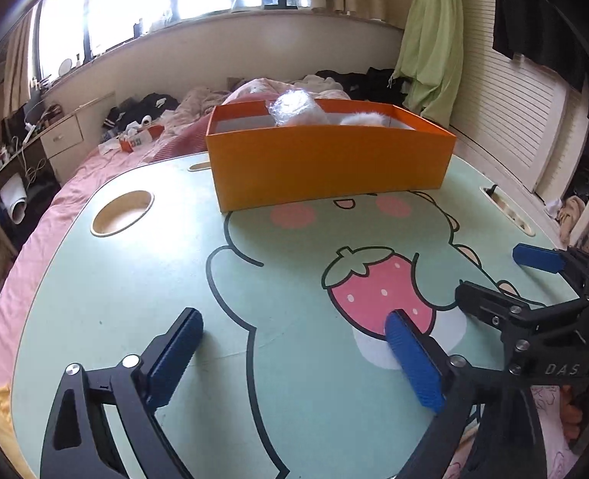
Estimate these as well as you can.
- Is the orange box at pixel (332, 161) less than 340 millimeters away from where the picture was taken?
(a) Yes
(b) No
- a
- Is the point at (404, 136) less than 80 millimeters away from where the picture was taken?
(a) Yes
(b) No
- b
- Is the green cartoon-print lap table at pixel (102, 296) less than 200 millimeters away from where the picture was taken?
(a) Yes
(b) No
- a
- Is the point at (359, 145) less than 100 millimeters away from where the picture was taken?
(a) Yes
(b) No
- b
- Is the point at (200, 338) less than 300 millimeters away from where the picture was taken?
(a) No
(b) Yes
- b
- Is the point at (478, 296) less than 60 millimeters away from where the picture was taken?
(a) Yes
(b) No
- b
